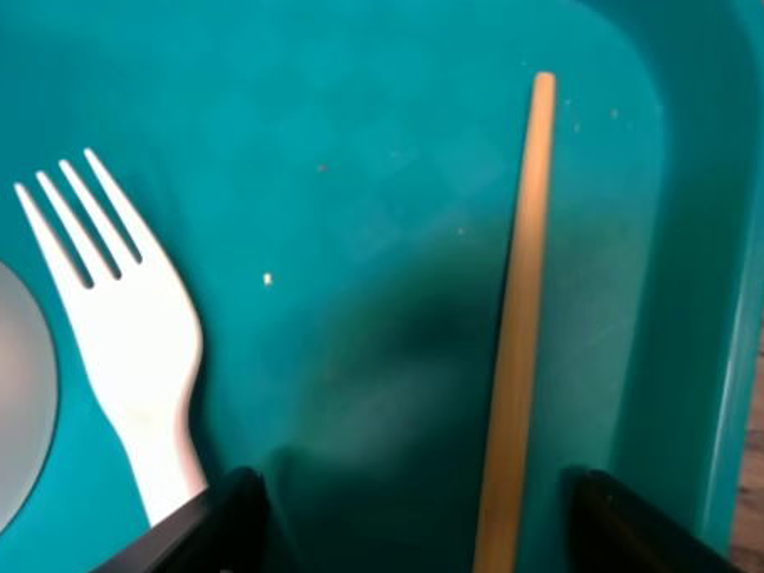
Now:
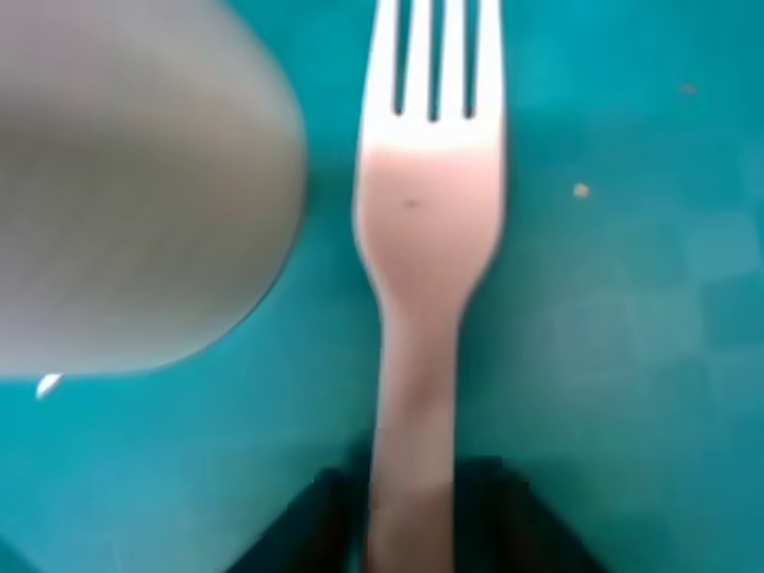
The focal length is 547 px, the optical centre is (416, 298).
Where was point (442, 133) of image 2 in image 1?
[128, 283]
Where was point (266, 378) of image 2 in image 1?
[60, 544]
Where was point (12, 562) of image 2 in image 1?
out of view
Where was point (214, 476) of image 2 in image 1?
out of view
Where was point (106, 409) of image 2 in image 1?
out of view
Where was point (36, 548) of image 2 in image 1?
out of view
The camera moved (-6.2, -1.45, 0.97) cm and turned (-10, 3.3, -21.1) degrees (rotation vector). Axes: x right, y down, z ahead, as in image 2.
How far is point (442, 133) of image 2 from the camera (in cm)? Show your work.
Match in image 1: (128, 283)
Lens distortion: small
With the camera's turn undone = (128, 283) rotated by (10, -3.3, 21.1) degrees = (120, 69)
Parallax in x = 120 − 442 = -322 px
Pixels from centre = 120 − 416 = -296 px
Depth = (focal length × move right − pixels from centre × move ahead) / parallax = (547 × (-6.2) − (-296) × 0.97) / (-322) = (-3391.4 − (-287.12)) / (-322) = -3104.28 / (-322) = 9.6 cm
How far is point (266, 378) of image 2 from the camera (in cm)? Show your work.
Match in image 1: (60, 544)
Lens distortion: small
With the camera's turn undone = (60, 544) rotated by (10, -3.3, 21.1) degrees = (-19, 300)
Parallax in x = -19 − 266 = -285 px
Pixels from centre = -19 − 416 = -435 px
Depth = (focal length × move right − pixels from centre × move ahead) / parallax = (547 × (-6.2) − (-435) × 0.97) / (-285) = (-3391.4 − (-421.95)) / (-285) = -2969.45 / (-285) = 10.4 cm
